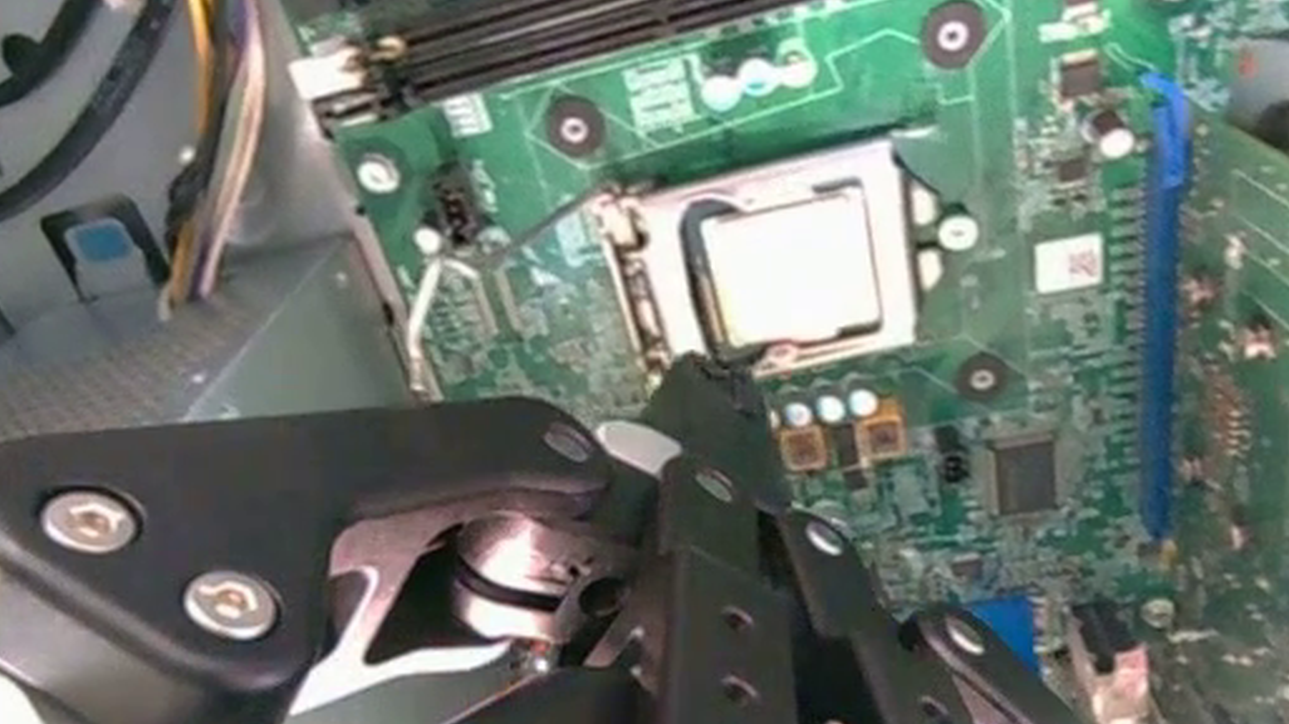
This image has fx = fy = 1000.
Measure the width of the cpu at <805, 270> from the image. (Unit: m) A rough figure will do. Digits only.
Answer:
0.04
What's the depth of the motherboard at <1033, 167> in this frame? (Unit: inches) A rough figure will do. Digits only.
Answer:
8
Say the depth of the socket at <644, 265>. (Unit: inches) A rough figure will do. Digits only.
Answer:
8
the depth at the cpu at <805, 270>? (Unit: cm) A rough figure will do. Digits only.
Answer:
21
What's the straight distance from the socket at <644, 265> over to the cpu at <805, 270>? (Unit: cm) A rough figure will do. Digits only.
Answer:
3
